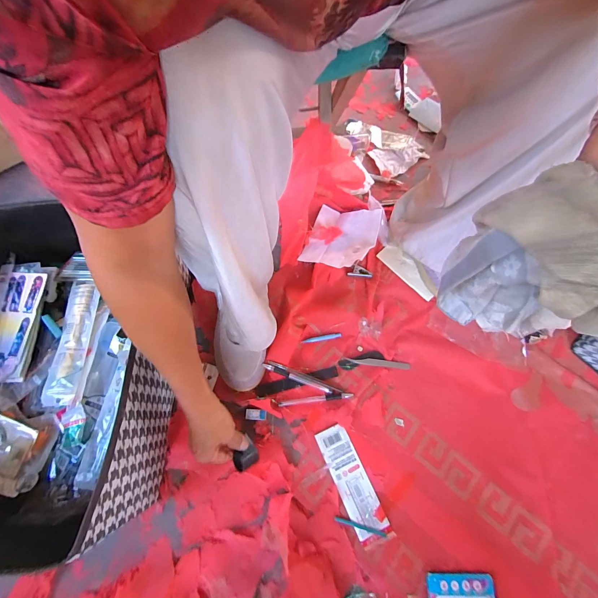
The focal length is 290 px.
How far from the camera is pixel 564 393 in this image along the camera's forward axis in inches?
20.69

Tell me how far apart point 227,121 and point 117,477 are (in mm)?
364

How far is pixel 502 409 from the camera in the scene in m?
0.497

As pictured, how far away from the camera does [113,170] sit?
6.37 inches

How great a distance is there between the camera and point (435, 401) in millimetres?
503

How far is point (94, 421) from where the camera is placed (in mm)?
400

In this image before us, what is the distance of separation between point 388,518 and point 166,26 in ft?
1.909

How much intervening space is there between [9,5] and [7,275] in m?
0.530

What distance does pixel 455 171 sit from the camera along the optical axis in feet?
1.240

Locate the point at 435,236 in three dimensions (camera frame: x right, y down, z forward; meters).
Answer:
(0.244, -0.111, 0.515)

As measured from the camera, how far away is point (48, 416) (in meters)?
0.416

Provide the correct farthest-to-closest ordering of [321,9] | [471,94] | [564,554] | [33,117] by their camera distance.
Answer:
[564,554] → [471,94] → [321,9] → [33,117]

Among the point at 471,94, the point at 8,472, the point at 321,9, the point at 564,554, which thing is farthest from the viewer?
the point at 564,554

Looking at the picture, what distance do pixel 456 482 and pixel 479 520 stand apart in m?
0.058

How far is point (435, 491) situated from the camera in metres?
0.452

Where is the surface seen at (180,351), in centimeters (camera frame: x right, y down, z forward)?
(-13.0, 5.8, 31.0)

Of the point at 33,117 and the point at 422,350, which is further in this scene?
the point at 422,350

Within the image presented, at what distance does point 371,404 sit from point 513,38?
19.11 inches

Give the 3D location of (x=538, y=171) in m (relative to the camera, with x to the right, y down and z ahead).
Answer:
(0.289, -0.153, 0.349)

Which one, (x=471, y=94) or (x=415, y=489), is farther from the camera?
(x=415, y=489)

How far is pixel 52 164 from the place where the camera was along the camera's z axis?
15.1 cm

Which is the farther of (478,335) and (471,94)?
(478,335)

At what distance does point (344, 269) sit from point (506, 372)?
347 mm
